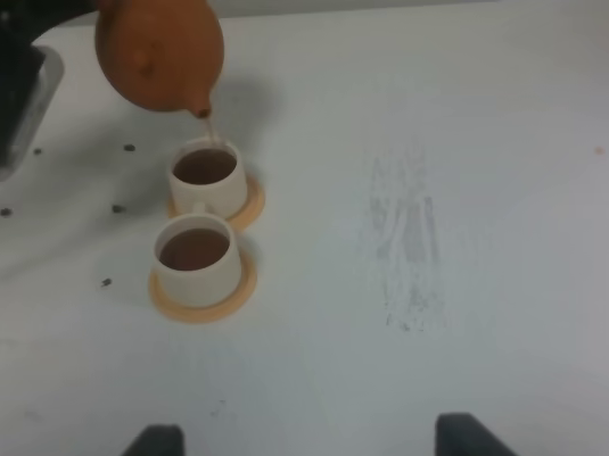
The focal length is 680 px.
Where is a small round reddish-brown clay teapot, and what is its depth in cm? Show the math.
Position in the image: (159, 48)
Opposite edges: (98, 59), (222, 59)
Span in the image = 222 - 98 = 124 px
Actual span ≈ 7.0 cm
Distance from the camera = focal length × actual span / span in the image = 680 × 7.0 / 124 = 38.4 cm
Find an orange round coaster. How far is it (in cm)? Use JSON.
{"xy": [190, 315], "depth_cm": 44.8}
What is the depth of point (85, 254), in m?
0.499
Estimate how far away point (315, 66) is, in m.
0.627
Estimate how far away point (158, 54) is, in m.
0.376
